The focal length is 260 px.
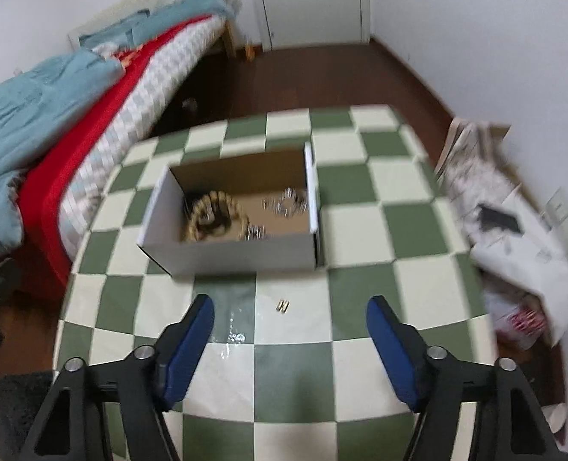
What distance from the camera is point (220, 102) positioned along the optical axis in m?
1.388

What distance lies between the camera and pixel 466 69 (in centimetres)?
74.9

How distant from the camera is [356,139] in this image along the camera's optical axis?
0.382 m

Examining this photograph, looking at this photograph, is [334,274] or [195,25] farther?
[195,25]

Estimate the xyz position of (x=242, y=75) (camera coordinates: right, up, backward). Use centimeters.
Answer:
(-29.2, 107.7, -159.0)

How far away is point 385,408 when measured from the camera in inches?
7.29

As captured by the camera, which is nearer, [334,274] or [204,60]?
[334,274]

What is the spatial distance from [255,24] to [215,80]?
0.654 meters

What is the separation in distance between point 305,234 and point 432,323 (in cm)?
15.8

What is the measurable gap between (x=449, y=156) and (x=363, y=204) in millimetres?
509

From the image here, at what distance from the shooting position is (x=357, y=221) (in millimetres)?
299

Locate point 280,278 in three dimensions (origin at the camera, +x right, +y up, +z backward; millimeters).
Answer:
(-3, -51, -274)

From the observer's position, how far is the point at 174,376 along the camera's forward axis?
67 millimetres

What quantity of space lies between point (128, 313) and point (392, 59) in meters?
2.034

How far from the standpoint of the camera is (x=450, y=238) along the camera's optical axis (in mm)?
268

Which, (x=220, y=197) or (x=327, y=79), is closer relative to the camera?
(x=220, y=197)

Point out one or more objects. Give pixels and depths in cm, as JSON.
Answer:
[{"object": "green-and-cream checked tabletop", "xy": [292, 432], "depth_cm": 18.6}, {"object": "open cardboard box", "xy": [232, 258], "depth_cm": 25.3}, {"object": "checked table", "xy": [292, 376], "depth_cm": 21.6}]

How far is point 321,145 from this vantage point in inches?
15.01
